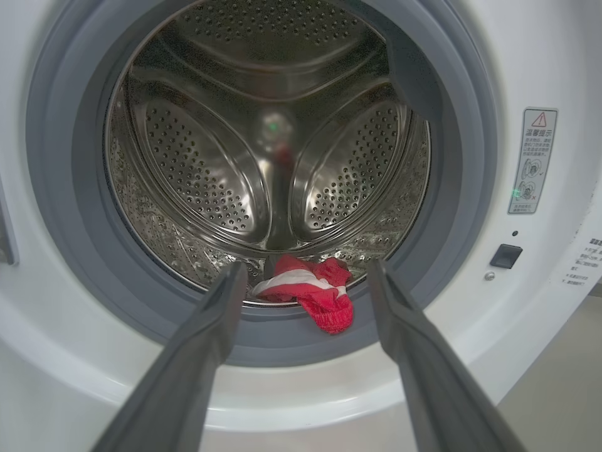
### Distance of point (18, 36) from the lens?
Depth: 17.0 cm.

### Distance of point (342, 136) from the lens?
Depth: 56.4 cm.

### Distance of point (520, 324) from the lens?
Depth: 27.8 cm.

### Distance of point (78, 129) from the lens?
Depth: 19.9 cm.

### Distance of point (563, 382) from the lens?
Depth: 80.5 cm.

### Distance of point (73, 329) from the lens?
Depth: 26.4 cm.

